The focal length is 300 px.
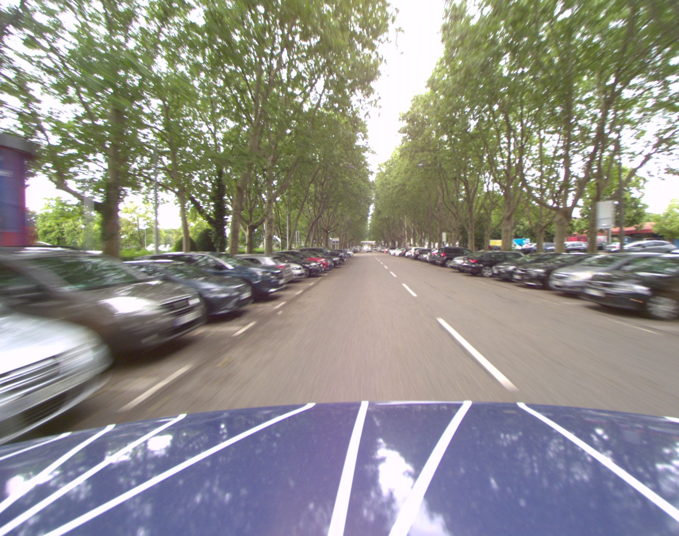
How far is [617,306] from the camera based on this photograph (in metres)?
6.16

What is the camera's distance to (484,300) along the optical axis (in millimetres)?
9273

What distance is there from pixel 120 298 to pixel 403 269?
1858 centimetres

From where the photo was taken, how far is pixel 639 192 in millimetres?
40352

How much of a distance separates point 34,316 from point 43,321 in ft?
0.73

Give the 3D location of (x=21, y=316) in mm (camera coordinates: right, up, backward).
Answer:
(-4032, -600, -4334)

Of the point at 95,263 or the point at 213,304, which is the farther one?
the point at 213,304

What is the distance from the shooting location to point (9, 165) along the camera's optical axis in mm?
7044

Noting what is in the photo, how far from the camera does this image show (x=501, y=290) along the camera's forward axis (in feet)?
37.0

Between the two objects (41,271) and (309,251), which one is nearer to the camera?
(41,271)

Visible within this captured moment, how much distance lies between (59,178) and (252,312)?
1707 centimetres

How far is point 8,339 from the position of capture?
11.1ft

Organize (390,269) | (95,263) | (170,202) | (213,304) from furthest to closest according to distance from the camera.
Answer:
(170,202) > (390,269) > (213,304) > (95,263)

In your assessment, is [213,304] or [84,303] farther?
[213,304]

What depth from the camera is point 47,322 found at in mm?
4303

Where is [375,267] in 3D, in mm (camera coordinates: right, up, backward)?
(3033, 80, -24326)

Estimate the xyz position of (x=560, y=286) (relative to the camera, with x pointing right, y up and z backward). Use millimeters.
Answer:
(6849, -567, -8836)

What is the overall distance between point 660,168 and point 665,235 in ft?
114

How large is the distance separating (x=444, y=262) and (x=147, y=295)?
21.2 metres

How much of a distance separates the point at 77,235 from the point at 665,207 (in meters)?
120

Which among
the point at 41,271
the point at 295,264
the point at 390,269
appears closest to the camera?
the point at 41,271

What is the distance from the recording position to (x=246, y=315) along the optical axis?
8476 millimetres

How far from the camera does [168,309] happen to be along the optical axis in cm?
496
